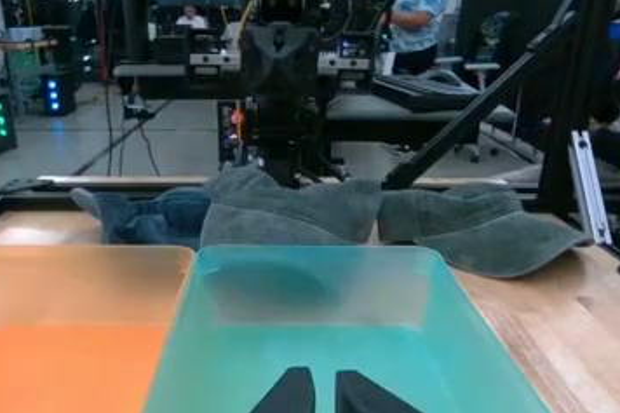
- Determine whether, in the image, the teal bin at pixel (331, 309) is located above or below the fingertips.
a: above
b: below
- a
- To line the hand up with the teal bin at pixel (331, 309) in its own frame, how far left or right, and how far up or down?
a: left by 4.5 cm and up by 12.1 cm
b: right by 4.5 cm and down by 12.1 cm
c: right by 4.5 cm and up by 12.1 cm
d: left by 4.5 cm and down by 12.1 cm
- b
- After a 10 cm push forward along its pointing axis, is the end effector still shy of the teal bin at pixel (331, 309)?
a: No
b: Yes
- b
